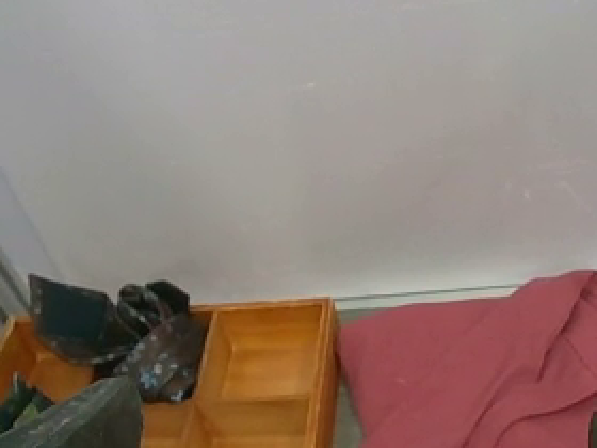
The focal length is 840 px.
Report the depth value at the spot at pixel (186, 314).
607 millimeters
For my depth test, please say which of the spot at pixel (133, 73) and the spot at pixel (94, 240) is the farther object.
The spot at pixel (94, 240)
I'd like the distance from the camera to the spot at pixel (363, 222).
638 millimeters
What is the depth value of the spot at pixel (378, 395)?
570 millimeters
